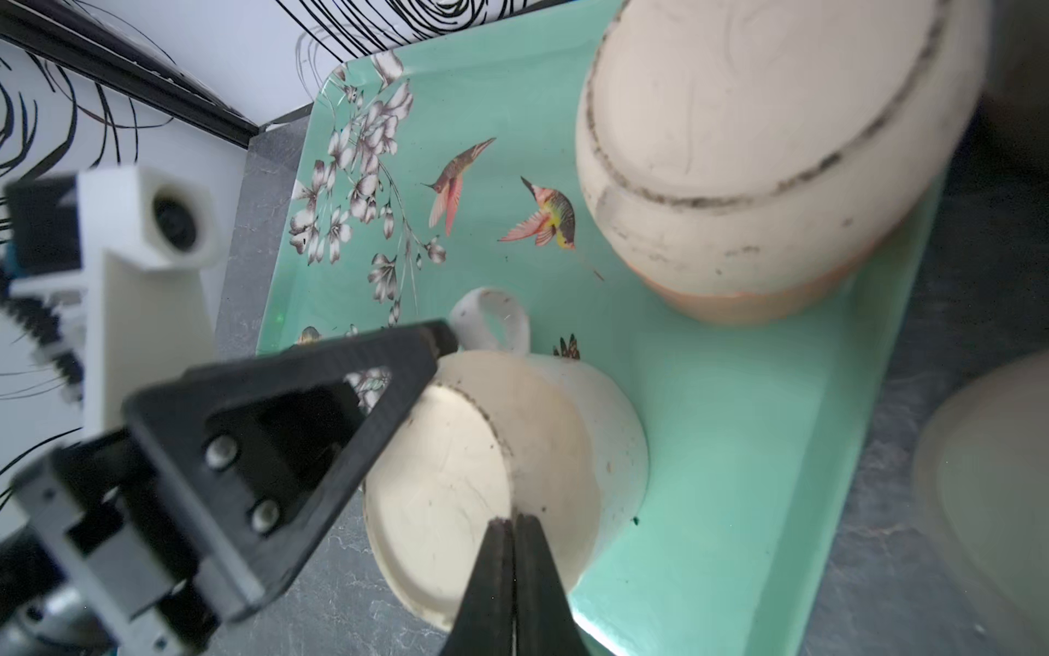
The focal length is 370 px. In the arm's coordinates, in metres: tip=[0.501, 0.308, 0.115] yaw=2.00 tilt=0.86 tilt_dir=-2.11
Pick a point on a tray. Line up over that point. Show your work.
Tray: at (738, 443)
Where the gripper would land: (516, 535)
Error right in the image: about 0.047 m
Error up in the image: about 0.019 m
Image right, in the arm's axes = (cos(yaw), sin(yaw)) = (cos(2.00), sin(2.00)) = (-0.416, 0.909)
Image up, in the arm's axes = (-sin(yaw), cos(yaw)) = (-0.909, -0.416)
Move = error right * image right + error up * image up = 0.047 * (-0.416, 0.909) + 0.019 * (-0.909, -0.416) = (-0.037, 0.035) m
Goal = tip + move = (0.501, 0.308) + (-0.037, 0.035) = (0.464, 0.343) m
Distance to move = sqrt((-0.037)^2 + 0.035^2) = 0.051 m
Lined up before moving (within 0.02 m)? 0.051 >= 0.02, so no
